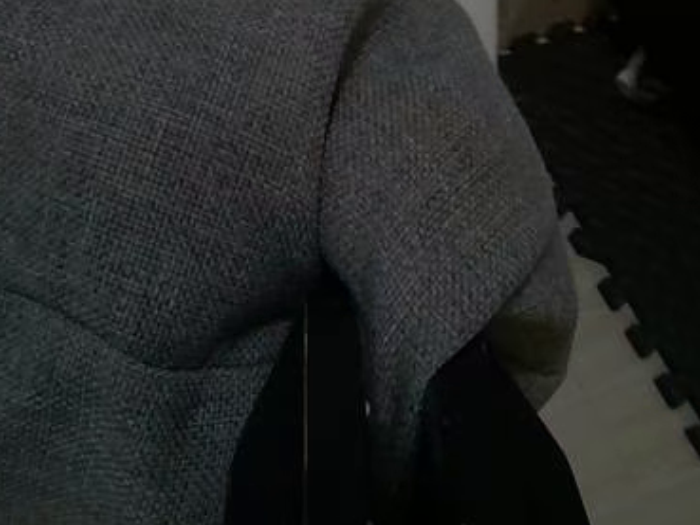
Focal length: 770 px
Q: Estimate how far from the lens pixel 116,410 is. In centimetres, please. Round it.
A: It's roughly 9 centimetres from the lens.
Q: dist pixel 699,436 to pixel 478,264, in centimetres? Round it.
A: About 86 centimetres apart.
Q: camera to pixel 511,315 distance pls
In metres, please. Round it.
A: I'd estimate 0.09 metres.
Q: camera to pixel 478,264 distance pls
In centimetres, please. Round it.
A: 9 centimetres.
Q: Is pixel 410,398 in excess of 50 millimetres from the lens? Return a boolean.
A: True
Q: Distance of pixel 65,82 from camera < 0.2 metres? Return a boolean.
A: True
